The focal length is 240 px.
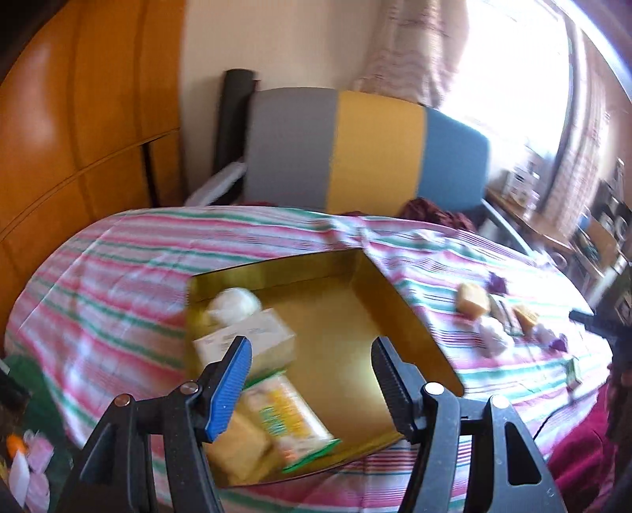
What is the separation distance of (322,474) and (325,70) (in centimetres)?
139.1

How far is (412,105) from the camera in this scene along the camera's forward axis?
0.782 m

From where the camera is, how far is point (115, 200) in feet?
2.389

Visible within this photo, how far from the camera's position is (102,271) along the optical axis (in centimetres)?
37.1

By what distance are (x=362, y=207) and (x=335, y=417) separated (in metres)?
0.904

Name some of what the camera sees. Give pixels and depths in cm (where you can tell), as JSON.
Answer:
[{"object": "white box", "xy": [257, 339], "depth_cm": 24.3}, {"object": "white ball", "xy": [233, 304], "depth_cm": 29.3}, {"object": "yellow-green snack pack", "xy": [288, 414], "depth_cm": 20.6}, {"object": "gold tray", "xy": [399, 300], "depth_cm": 31.2}, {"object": "striped tablecloth", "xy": [119, 284], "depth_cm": 35.2}, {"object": "tan block", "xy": [237, 450]}]

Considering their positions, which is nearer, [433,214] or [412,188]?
[433,214]

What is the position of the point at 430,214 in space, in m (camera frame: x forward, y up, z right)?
(0.711, 0.198, 0.393)

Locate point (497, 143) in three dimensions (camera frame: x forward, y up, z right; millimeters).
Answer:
(966, 791, 1124)

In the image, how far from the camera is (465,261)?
1.586 ft

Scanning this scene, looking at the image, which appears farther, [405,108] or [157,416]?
[405,108]

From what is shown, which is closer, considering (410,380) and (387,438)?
(410,380)

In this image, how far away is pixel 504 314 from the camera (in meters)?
0.341

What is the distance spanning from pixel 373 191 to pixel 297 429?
3.119ft

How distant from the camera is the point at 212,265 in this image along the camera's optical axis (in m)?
0.409

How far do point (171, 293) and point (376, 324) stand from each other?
32.4cm

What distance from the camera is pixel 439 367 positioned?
0.244 m

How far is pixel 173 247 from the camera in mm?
444
